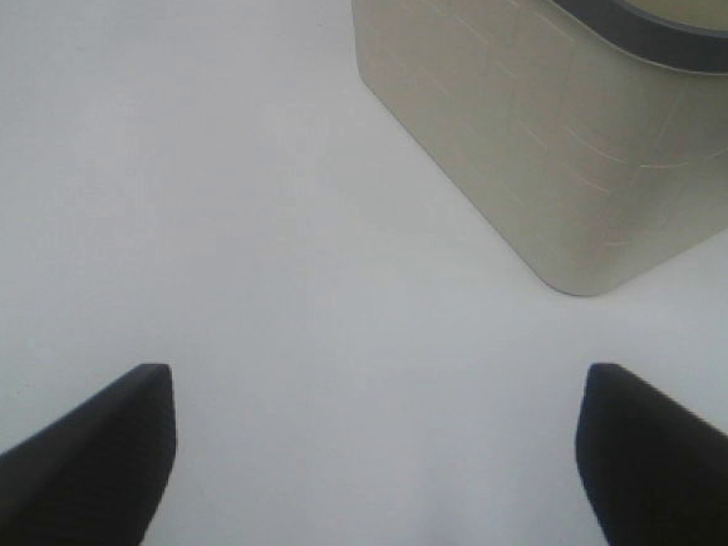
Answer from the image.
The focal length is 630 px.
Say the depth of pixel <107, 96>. Roughly 54.7 cm.
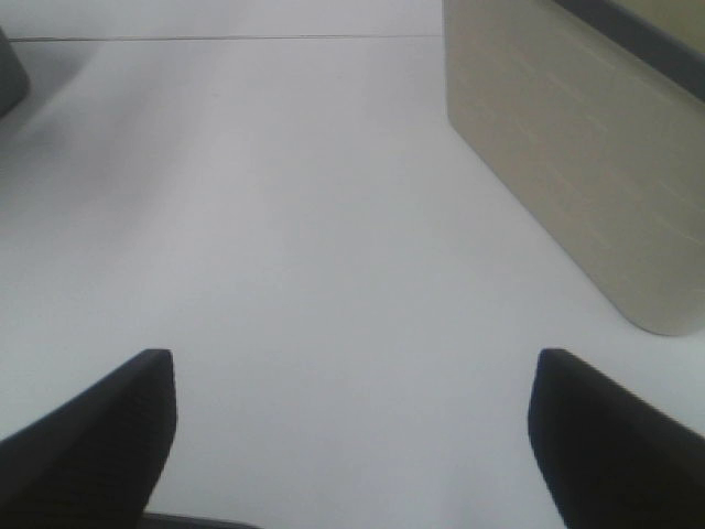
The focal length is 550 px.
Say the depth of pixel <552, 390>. Roughly 10.9 cm.
